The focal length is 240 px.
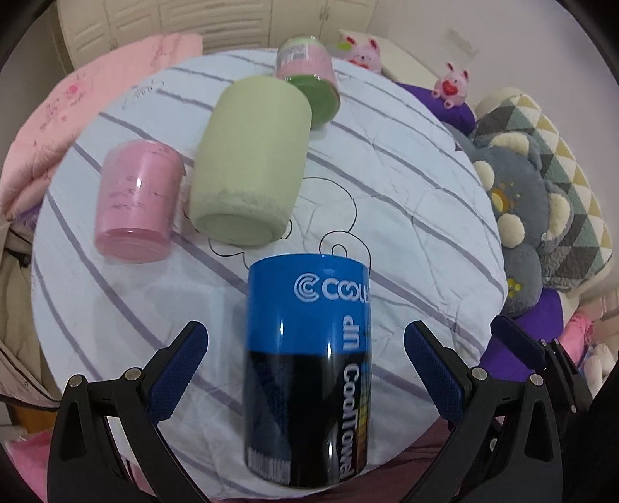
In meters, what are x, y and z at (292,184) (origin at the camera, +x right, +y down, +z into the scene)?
(-0.007, -0.041, 0.137)

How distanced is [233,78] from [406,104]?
0.790 ft

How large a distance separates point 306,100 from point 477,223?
20.7 cm

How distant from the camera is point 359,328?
97 mm

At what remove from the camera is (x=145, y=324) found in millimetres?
132

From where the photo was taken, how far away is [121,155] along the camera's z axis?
11.3cm

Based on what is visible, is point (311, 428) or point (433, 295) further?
point (433, 295)

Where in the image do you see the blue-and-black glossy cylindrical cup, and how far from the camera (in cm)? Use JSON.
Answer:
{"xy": [306, 387], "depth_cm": 8.4}

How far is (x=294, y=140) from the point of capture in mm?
138

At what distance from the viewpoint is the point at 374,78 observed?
0.284m

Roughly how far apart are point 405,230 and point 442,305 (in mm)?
70

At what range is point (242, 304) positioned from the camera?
0.489 feet

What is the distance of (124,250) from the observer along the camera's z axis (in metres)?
0.124

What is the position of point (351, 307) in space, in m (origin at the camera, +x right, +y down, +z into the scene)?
(0.020, 0.022, 0.098)

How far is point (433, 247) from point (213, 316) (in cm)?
18.1

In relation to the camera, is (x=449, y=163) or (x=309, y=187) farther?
(x=449, y=163)

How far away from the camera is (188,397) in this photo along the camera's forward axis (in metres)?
0.120

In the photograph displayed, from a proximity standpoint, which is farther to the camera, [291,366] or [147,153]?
[147,153]
